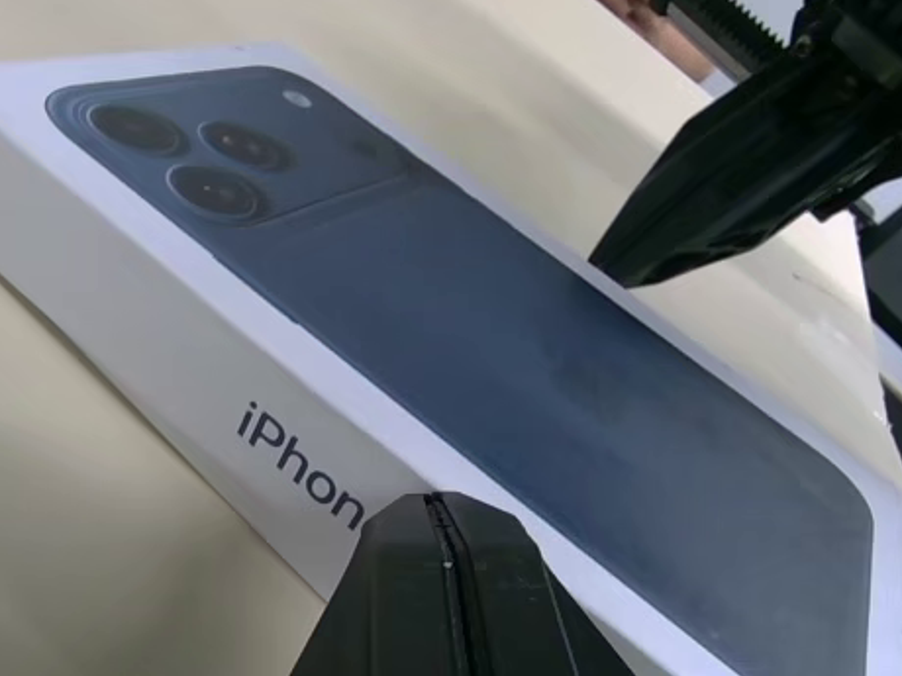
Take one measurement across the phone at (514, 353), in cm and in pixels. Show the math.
Actual size ≈ 15.6 cm
Edge pixels: (165, 77), (866, 632)
Apparent size = √((866 − 165)² + (632 − 77)²) = 894 px
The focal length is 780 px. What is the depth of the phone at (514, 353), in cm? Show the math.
Depth = focal length × actual size ÷ apparent size = 780 × 15.6 ÷ 894 = 13.6 cm
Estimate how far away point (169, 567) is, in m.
0.112
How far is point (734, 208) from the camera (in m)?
0.169
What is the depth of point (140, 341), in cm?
11.7
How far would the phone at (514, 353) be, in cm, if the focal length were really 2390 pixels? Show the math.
Depth = focal length × actual size ÷ apparent size = 2390 × 15.6 ÷ 894 = 41.7 cm
